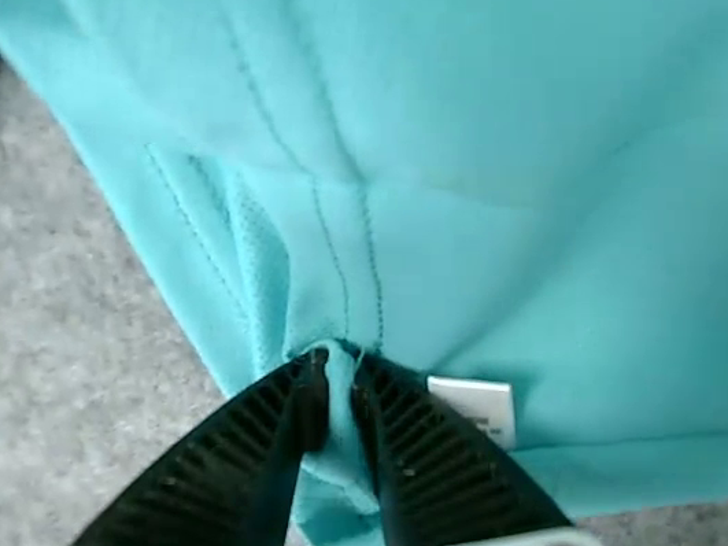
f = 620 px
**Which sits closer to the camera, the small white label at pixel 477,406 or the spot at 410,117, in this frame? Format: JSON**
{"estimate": "spot at 410,117"}

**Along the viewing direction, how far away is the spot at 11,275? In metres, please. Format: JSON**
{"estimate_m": 0.126}

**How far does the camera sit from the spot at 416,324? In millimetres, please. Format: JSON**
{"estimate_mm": 125}

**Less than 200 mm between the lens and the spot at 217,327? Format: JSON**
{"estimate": true}

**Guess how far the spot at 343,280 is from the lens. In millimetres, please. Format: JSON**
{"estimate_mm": 122}

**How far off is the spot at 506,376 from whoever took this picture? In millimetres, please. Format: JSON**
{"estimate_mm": 129}

